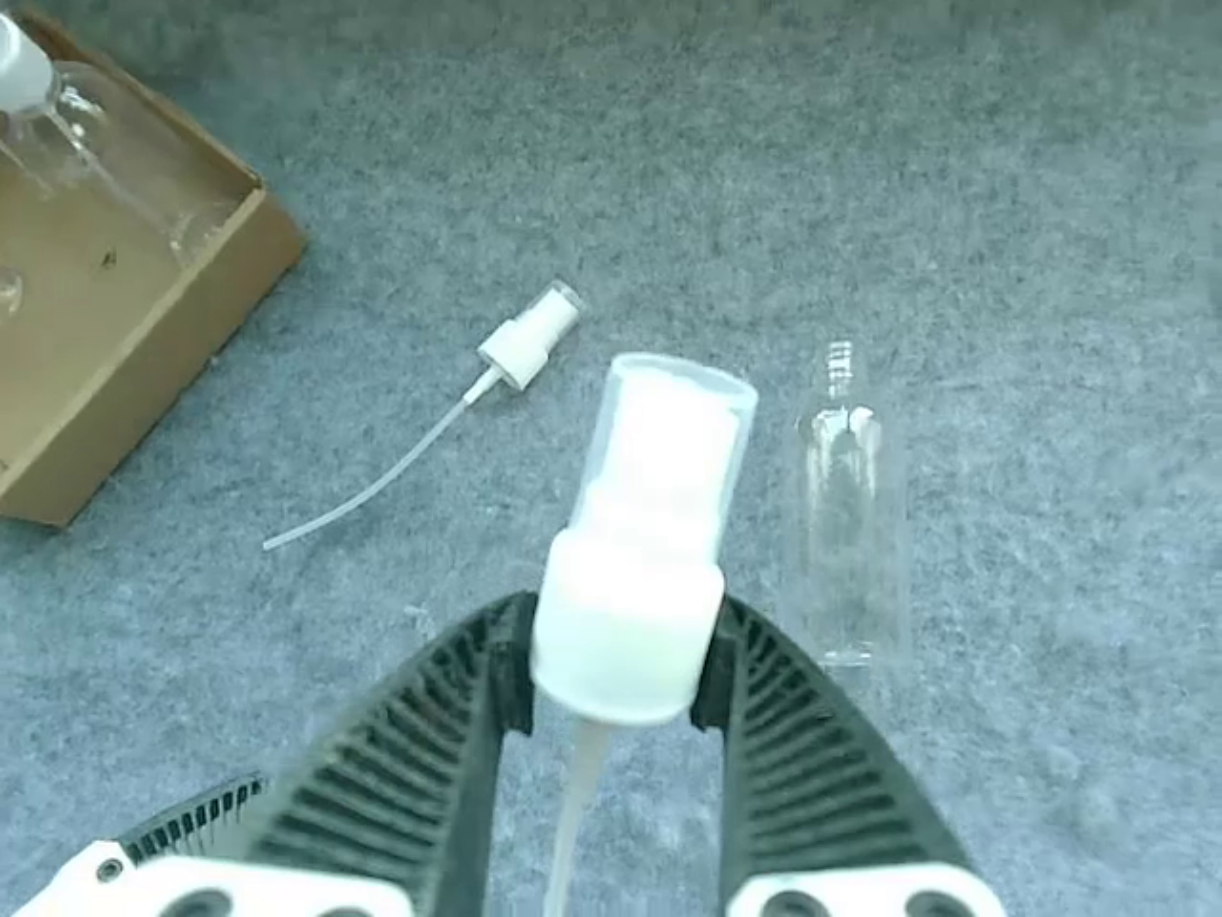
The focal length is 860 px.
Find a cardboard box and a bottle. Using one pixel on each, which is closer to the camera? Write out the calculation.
Cardboard box: at (107, 285), depth ≈ 35.9 cm
Bottle: at (79, 128), depth ≈ 26.9 cm
Comparison: 26.9 < 35.9
Closer to the camera: bottle
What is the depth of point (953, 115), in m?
0.34
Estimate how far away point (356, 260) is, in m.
0.35
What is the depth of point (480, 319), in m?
0.34
